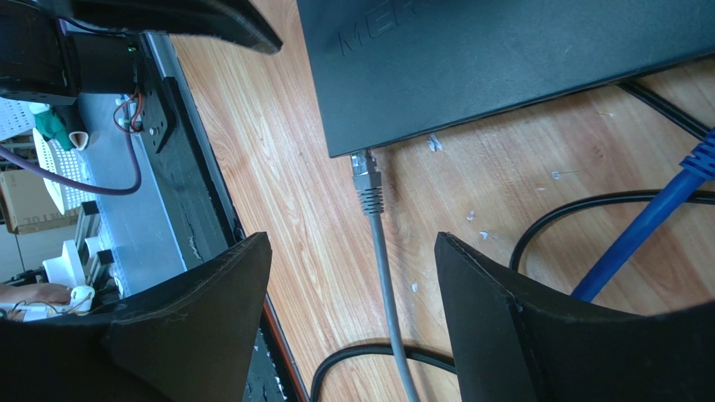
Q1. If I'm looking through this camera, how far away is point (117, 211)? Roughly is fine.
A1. 628 mm

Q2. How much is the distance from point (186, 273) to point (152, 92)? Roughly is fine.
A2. 363 mm

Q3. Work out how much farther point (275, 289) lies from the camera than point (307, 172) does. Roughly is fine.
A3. 60 mm

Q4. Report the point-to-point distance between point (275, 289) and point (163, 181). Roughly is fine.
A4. 226 mm

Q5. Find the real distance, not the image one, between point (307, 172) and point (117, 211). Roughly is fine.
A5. 544 mm

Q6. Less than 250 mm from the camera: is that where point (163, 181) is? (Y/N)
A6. N

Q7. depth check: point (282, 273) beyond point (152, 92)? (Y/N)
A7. N

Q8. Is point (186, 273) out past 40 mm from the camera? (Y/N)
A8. Y

